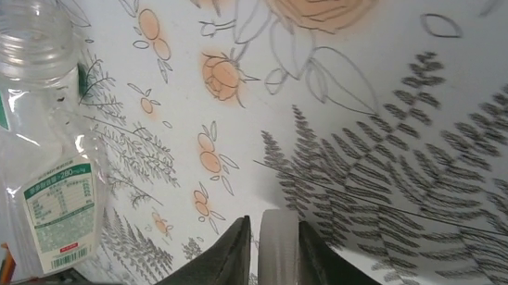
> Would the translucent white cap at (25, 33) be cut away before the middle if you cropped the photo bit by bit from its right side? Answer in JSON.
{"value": "no"}
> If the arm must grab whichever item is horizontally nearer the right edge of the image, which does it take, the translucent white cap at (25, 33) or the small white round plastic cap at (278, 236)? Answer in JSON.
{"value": "the small white round plastic cap"}
